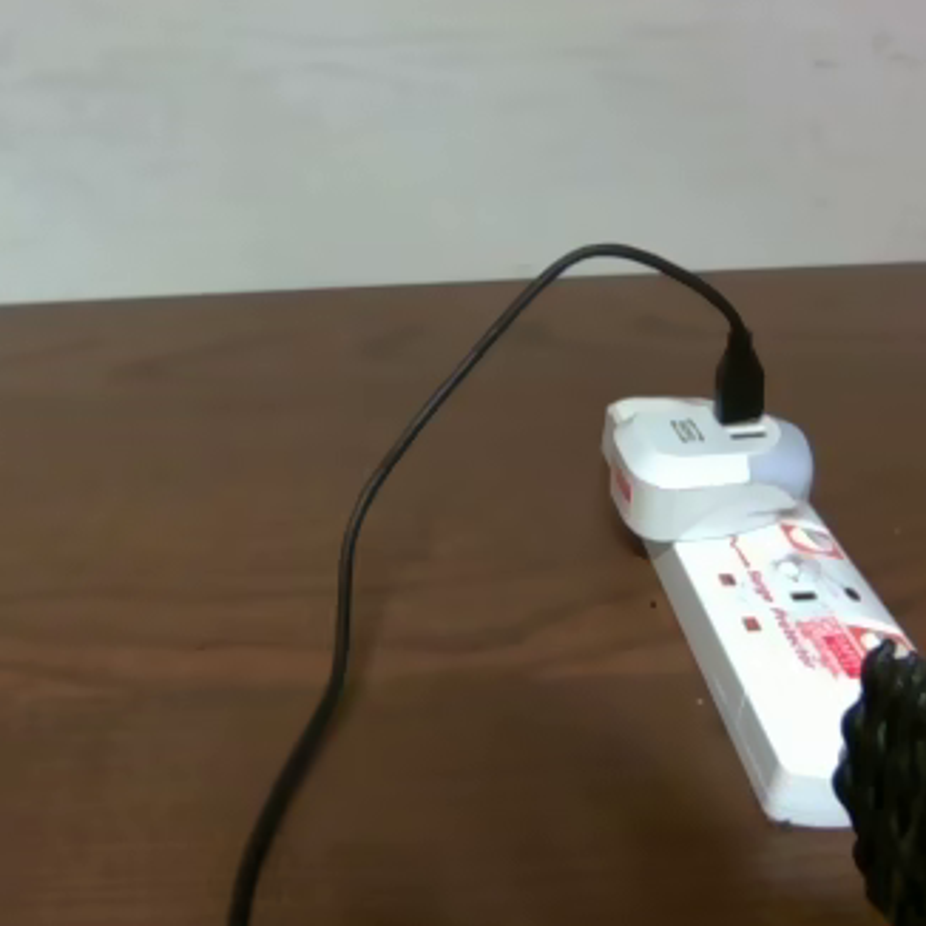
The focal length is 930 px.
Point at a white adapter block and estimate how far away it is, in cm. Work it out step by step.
Location: (785, 617)
Edges: (713, 699), (892, 619)
Apparent span = sqrt((892 - 713)^2 + (699 - 619)^2) = 196 px
True span ≈ 6.4 cm
Depth = focal length * true span / apparent span = 930 * 6.4 / 196 = 30.4 cm
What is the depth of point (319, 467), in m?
0.433
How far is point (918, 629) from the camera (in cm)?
32.6
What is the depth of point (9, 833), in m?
0.273
